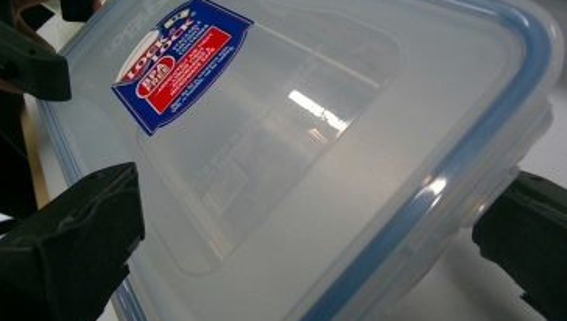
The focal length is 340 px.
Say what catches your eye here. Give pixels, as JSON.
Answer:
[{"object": "clear container lid", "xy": [354, 125]}, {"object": "red-and-blue sticker", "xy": [183, 58]}]

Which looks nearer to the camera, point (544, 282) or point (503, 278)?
point (544, 282)

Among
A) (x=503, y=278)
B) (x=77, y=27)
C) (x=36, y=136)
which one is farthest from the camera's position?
(x=77, y=27)

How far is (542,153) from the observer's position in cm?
12.3

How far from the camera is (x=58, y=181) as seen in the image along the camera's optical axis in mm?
243

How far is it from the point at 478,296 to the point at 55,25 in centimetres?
45.3

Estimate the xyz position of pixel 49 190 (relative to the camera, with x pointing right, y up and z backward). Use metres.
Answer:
(-0.171, -0.022, -0.243)

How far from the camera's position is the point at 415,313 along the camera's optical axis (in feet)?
0.394

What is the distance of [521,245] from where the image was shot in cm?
7.4

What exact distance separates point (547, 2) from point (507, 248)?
0.126m

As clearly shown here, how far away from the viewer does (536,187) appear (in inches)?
2.87

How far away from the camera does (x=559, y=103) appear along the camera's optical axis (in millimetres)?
127

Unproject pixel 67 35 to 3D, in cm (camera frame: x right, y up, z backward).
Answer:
(-22.5, 13.1, -34.5)

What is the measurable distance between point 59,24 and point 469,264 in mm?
438

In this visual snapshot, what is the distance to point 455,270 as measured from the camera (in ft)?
0.394

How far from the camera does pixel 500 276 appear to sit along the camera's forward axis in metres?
0.114

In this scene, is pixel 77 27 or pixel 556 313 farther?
pixel 77 27

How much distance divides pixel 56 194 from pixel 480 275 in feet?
0.852
